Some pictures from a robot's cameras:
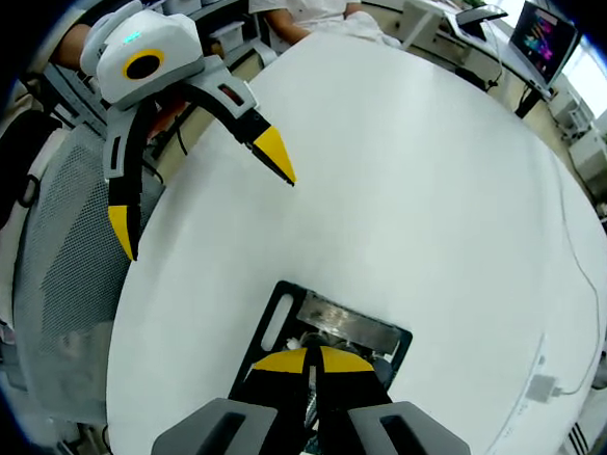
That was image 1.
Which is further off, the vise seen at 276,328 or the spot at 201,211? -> The spot at 201,211.
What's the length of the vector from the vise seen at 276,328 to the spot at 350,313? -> 7 centimetres.
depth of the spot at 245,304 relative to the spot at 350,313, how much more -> 4 centimetres.
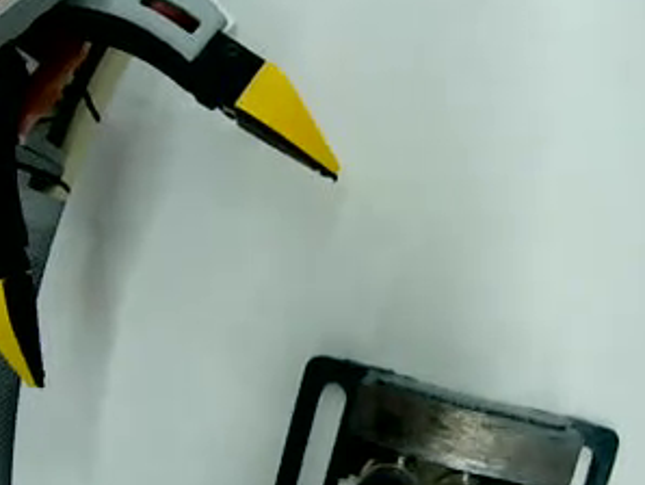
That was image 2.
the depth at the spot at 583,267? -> 17 centimetres.
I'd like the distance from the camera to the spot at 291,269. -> 21 centimetres.
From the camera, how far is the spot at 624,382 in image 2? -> 16 centimetres.
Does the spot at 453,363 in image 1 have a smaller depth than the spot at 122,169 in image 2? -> Yep.
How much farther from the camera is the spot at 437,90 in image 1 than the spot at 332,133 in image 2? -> 6 centimetres.
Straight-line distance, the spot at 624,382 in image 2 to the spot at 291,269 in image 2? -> 16 centimetres.
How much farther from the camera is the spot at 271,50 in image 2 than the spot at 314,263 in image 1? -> 5 centimetres.
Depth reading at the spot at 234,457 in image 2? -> 19 centimetres.
